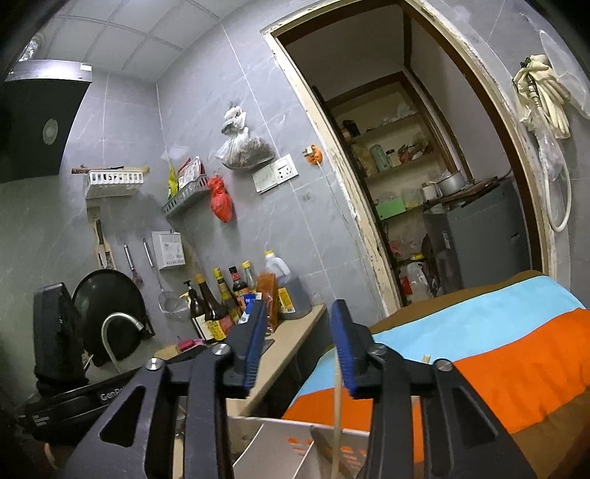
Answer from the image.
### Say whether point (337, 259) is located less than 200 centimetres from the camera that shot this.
yes

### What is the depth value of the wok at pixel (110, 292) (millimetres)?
550 millimetres

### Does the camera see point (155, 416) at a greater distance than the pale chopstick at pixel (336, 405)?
no

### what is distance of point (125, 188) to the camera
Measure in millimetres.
687 millimetres

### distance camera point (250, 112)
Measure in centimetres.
78.3 centimetres

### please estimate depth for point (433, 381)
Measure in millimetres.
61 millimetres

